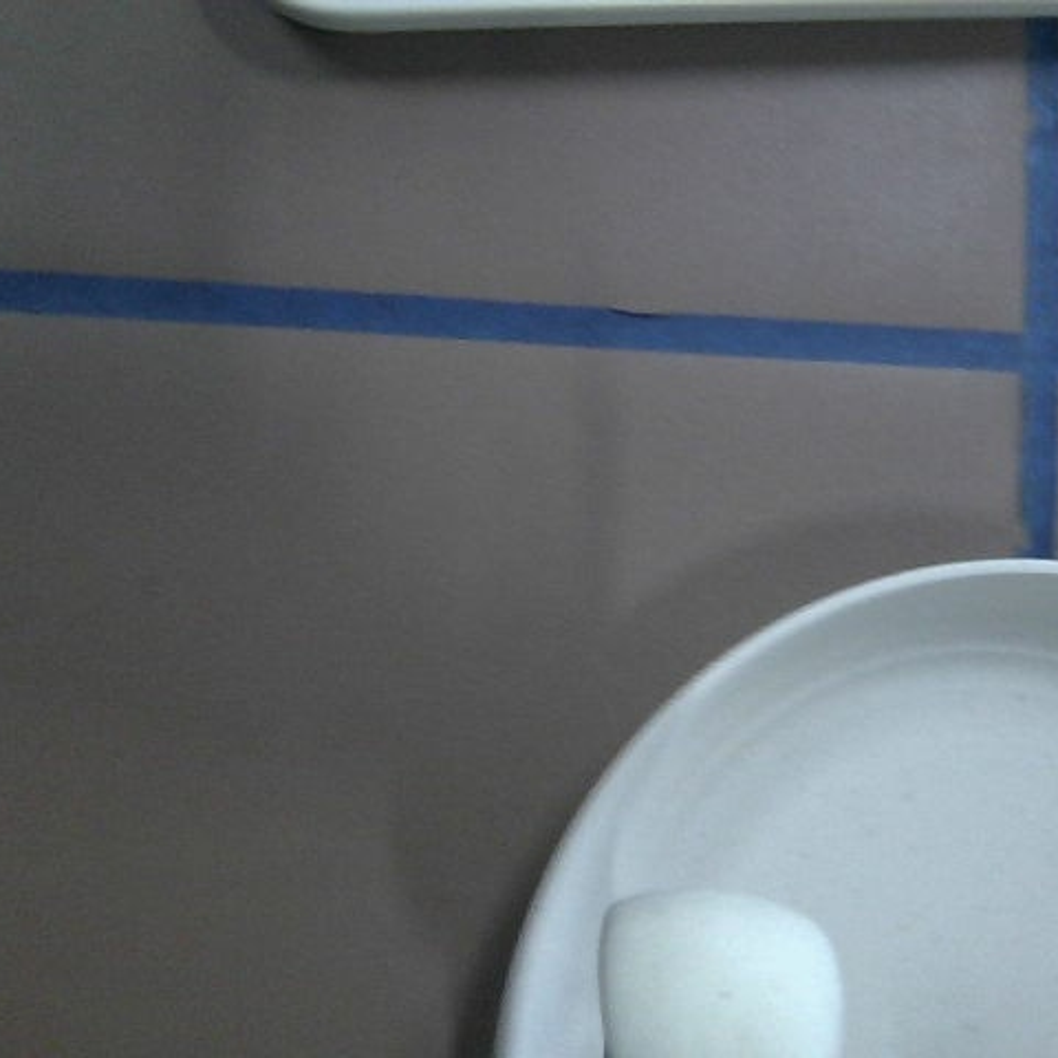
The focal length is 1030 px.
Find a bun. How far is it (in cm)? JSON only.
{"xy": [719, 981], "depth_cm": 14.2}
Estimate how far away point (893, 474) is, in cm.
24.2
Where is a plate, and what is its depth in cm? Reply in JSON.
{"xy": [1030, 818], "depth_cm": 23.1}
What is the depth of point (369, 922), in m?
0.222
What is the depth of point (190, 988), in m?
0.218
